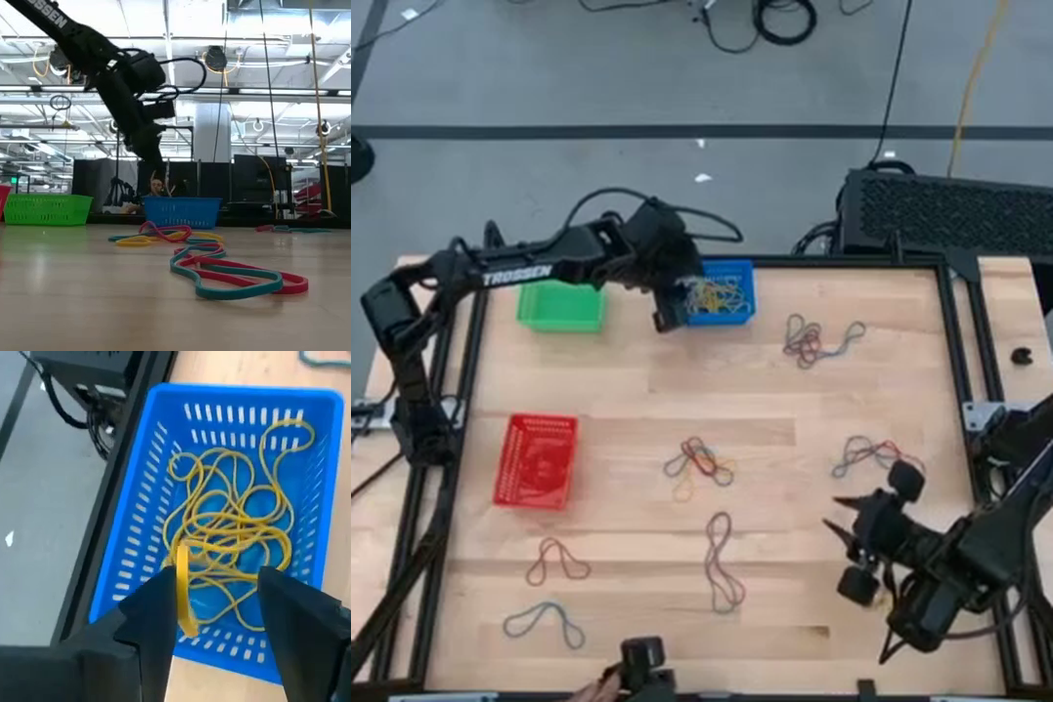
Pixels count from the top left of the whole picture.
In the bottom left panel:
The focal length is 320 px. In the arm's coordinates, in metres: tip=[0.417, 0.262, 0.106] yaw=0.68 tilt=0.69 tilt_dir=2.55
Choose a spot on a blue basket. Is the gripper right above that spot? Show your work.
Blue basket: pixel (141, 527)
Where the gripper would land: (246, 605)
Error right in the image ≈ -0.060 m
Error up in the image ≈ 0.046 m
Image right, in the arm's axes = (cos(yaw), sin(yaw)) = (cos(0.68), sin(0.68)) = (0.778, 0.629)
Image up, in the arm's axes = (-sin(yaw), cos(yaw)) = (-0.629, 0.778)
Move = error right × image right + error up × image up = -0.060 × (0.778, 0.629) + 0.046 × (-0.629, 0.778) = (-0.076, -0.002) m
Goal = tip + move = (0.417, 0.262) + (-0.076, -0.002) = (0.341, 0.260) m
Distance to move = √((-0.076)² + (-0.002)²) = 0.076 m
Lined up (within 0.02 m)? 0.076 ≥ 0.02, so no
